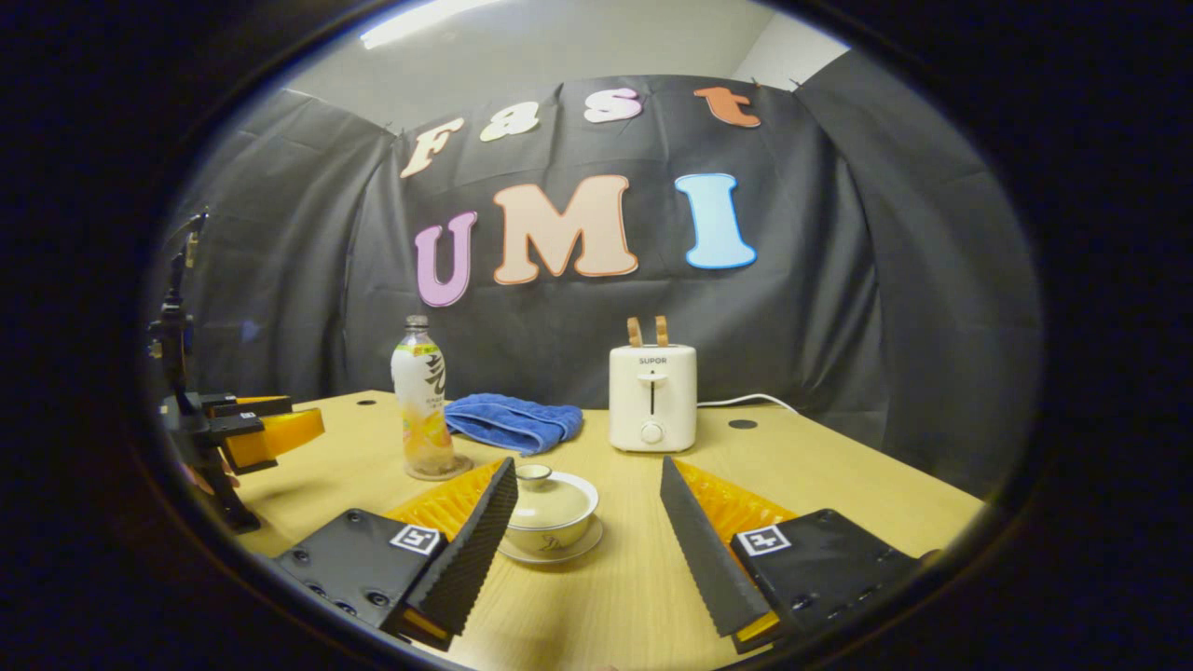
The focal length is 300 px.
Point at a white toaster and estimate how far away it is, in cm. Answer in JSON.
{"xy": [652, 371], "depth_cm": 41.1}
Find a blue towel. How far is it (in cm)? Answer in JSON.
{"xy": [519, 425], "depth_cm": 45.5}
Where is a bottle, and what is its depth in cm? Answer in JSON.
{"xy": [416, 362], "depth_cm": 29.3}
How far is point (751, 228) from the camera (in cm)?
62.7
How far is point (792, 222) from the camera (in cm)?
56.6
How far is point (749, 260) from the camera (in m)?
0.63
